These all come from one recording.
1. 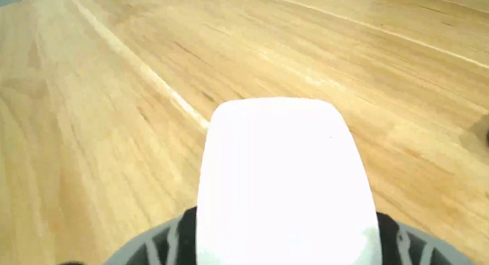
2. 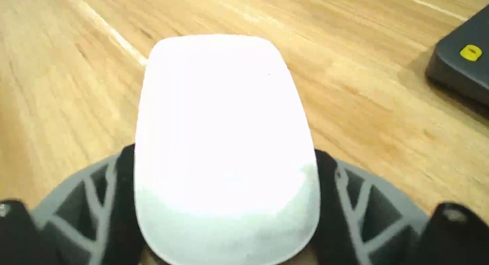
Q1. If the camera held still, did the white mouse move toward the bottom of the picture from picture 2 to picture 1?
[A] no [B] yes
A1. B

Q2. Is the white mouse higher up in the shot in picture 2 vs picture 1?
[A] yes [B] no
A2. A

